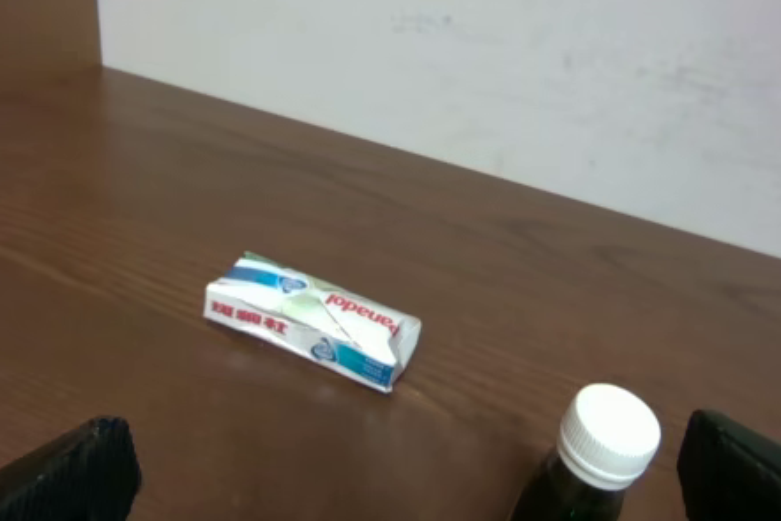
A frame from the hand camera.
how much do i slide the jaws over and up or down so they're lined up on the bottle
[A] right: 2.3 in; down: 3.6 in [B] right: 2.3 in; up: 3.6 in [C] left: 2.3 in; down: 3.6 in [D] left: 2.3 in; up: 3.6 in
A
What's the distance to the white cap from the camera position?
[A] 3.6 in [B] 7.2 in
B
How far must I translate sideways so my jaws align with the white cap?
[A] right: 2.7 in [B] left: 2.7 in
A
Estimate the camera's range to the bottle.
[A] 3.7 in [B] 7.5 in [C] 31.1 in [D] 15.3 in
B
